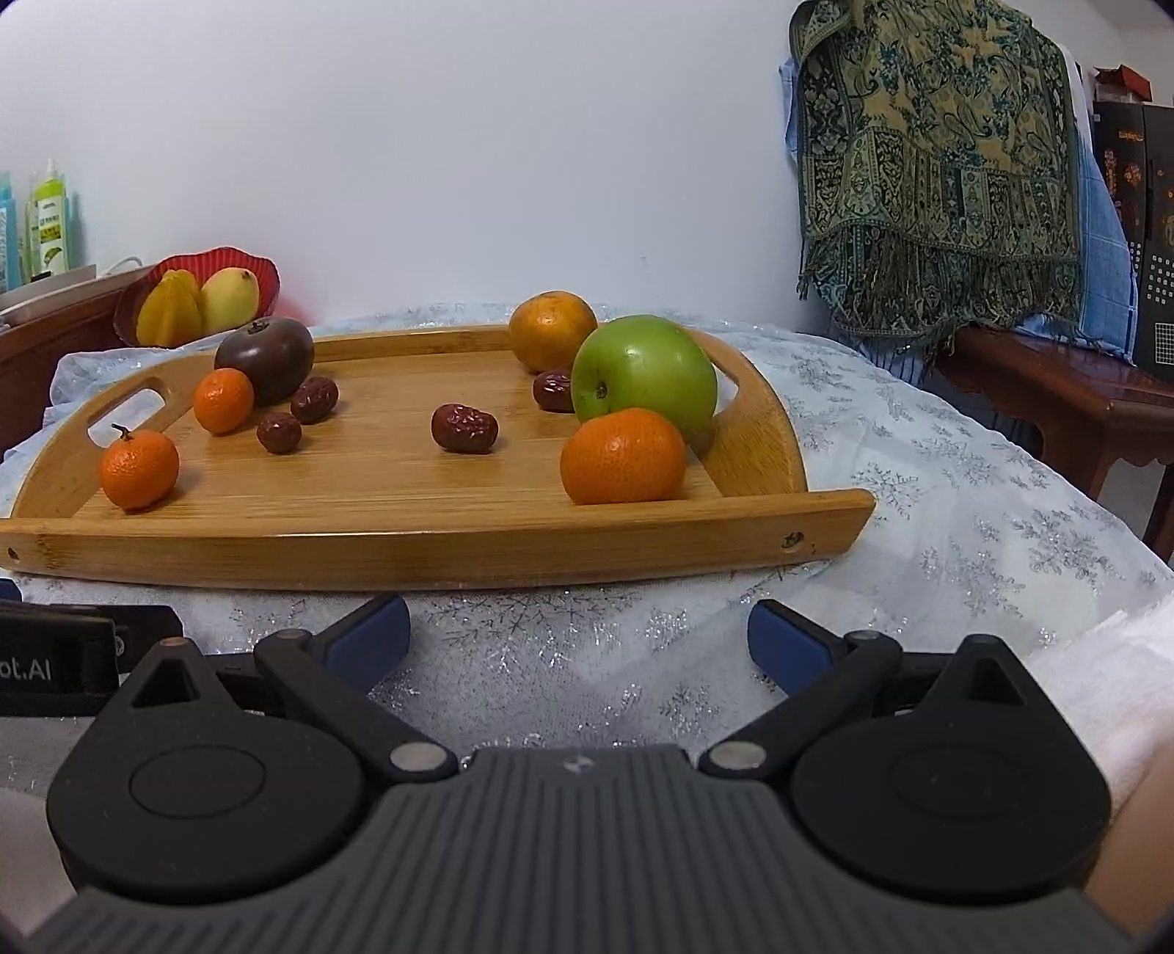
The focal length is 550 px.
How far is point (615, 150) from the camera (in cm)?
62.5
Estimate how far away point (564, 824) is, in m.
0.046
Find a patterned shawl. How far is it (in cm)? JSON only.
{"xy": [939, 133], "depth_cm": 53.7}
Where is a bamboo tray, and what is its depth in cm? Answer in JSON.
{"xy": [344, 528], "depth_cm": 14.9}
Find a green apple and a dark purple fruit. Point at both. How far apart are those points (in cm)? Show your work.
Green apple: at (637, 359), depth ~ 19.9 cm
Dark purple fruit: at (462, 428), depth ~ 22.3 cm
Gap across the image ~ 7.4 cm
Depth gap = 22.3 - 19.9 = 2.4 cm
Distance = sqrt(gap across the image**2 + depth gap**2) = sqrt(7.4**2 + 2.4**2) = 7.8 cm
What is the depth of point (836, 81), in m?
0.552
